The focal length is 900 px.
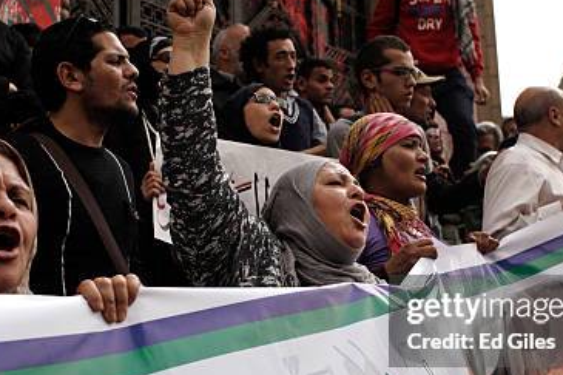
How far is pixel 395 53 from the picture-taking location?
452 cm

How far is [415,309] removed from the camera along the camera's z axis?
2.24 meters

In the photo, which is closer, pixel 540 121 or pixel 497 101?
pixel 540 121

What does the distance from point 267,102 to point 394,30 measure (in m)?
2.62

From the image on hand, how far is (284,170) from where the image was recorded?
339 cm

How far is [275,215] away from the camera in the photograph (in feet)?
9.34

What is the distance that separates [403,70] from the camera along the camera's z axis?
4491 millimetres

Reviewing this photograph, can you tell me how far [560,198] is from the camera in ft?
11.3

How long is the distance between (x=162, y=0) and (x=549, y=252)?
18.5 ft

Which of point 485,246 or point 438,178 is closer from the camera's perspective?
point 485,246

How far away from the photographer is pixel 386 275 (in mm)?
2790

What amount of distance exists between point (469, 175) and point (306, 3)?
510 centimetres

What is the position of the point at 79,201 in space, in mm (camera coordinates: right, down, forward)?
(-563, 39, 2515)

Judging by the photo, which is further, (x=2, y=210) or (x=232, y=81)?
(x=232, y=81)

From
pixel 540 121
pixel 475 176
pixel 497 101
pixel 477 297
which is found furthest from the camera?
pixel 497 101

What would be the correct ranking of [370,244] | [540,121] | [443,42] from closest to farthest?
1. [370,244]
2. [540,121]
3. [443,42]

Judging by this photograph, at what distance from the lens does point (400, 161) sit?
3305mm

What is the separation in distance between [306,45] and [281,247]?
6926 millimetres

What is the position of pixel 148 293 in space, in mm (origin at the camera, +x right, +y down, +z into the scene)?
(-253, 203, 1711)

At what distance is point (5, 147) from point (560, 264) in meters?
1.58

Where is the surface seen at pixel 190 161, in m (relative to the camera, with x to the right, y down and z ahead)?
(-0.25, -0.07, 2.44)

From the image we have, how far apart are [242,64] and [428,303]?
2.63 m

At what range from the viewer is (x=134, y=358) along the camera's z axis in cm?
162
